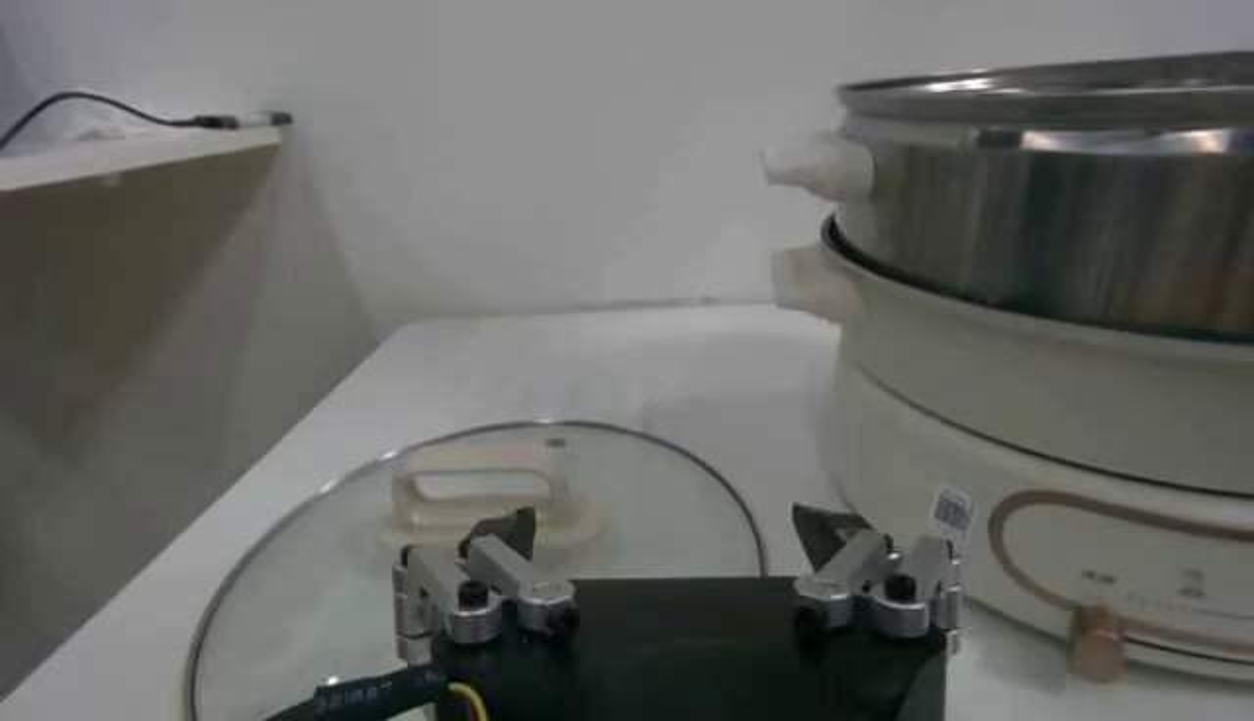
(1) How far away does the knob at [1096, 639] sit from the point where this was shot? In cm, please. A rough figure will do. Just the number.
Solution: 24
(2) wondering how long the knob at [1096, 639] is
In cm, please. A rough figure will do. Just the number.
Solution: 3
